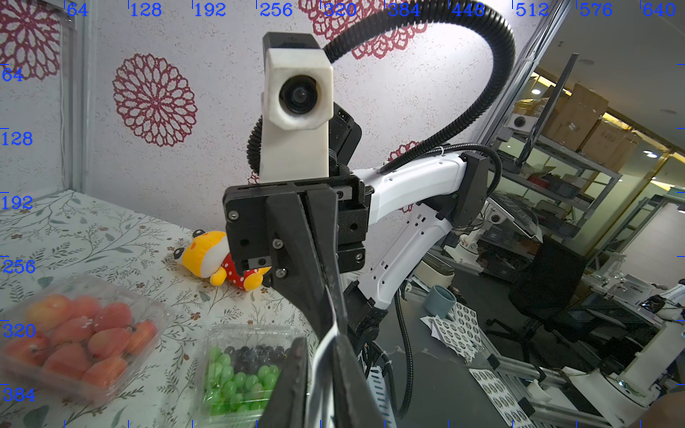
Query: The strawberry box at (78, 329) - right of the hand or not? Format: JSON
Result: {"value": false}
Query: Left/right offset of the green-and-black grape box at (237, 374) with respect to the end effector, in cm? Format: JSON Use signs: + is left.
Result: {"left_cm": 13}
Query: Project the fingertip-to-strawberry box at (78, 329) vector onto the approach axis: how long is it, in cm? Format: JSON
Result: {"value_cm": 15}
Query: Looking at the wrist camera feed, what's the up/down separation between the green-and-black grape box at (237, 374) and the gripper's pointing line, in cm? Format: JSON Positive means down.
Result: {"down_cm": 27}
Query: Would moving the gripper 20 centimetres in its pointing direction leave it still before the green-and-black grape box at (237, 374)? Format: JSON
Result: {"value": false}
